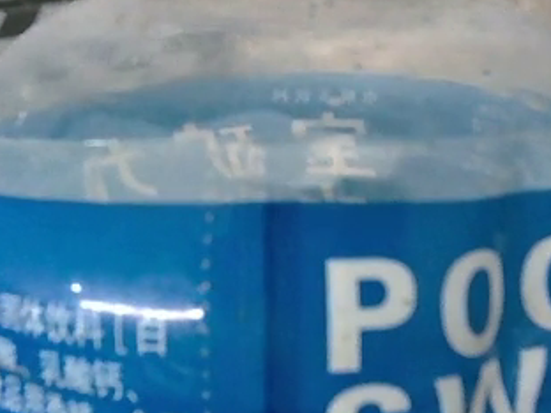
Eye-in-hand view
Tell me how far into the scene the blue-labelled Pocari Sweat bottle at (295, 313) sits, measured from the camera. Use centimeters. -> 5.0 cm
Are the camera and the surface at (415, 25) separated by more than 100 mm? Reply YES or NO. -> NO
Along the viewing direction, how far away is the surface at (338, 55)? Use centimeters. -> 6.2 cm
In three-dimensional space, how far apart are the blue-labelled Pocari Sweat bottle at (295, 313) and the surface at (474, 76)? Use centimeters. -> 2.8 cm
